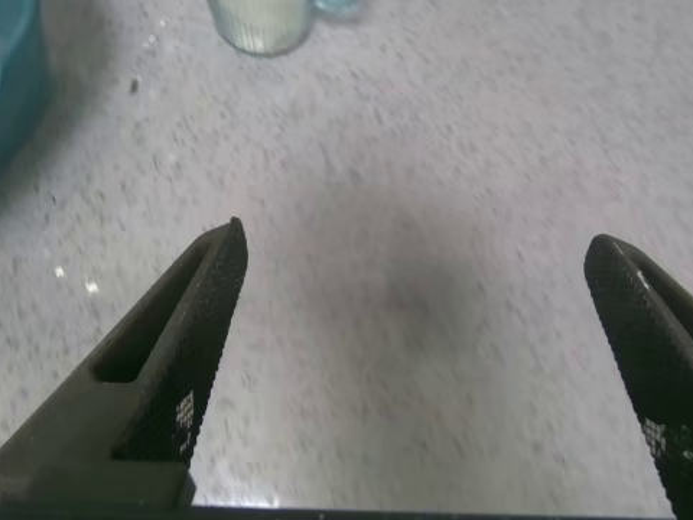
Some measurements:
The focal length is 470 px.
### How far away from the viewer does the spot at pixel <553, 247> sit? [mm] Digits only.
317

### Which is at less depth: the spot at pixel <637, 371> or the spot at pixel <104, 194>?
spot at pixel <637, 371>

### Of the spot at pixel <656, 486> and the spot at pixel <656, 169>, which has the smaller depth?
spot at pixel <656, 486>

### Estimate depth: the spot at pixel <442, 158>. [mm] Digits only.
328

